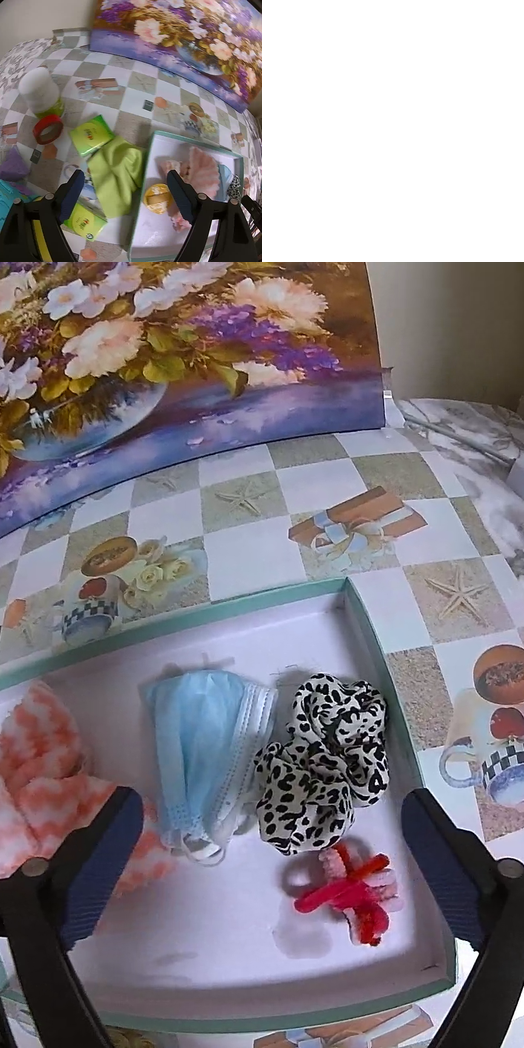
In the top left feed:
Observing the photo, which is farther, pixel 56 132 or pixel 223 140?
pixel 223 140

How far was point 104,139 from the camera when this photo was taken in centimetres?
18.9

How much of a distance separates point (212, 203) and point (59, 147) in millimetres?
224

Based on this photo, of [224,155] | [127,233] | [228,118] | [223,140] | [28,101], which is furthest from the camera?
[228,118]

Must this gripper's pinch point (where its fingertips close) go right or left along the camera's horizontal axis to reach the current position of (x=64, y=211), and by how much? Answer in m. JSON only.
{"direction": "left", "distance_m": 0.036}

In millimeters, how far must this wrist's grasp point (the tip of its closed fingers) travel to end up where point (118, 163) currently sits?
38

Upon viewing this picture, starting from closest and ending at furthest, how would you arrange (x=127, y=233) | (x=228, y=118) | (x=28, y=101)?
(x=28, y=101) < (x=127, y=233) < (x=228, y=118)

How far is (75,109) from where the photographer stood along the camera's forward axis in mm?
221

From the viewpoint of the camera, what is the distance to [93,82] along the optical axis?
0.253 metres

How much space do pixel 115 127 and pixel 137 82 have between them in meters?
0.128

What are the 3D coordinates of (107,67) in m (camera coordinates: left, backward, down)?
(0.057, -0.279, -0.163)

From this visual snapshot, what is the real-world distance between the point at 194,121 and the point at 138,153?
0.169m

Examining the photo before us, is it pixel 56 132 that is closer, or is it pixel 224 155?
pixel 56 132

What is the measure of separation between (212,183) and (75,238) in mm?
240

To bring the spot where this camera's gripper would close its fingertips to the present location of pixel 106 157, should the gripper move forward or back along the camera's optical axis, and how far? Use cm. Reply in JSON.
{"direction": "forward", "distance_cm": 4.8}

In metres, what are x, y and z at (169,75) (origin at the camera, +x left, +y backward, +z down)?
(-0.109, -0.311, -0.157)

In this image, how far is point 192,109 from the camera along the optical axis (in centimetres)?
28.1

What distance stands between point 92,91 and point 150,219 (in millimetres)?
273

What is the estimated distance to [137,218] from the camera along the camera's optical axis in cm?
14.9

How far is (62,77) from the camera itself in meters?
0.245

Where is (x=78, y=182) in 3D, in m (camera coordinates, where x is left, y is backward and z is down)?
(0.044, -0.091, 0.043)

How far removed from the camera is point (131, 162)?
190 mm

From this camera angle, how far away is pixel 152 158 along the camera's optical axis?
0.696 feet

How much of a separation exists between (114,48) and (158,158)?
303 millimetres

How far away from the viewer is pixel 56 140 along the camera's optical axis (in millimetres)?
192

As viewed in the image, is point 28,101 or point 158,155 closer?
point 28,101

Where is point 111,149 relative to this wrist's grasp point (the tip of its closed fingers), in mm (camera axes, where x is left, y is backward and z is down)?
(23, -54, -14)
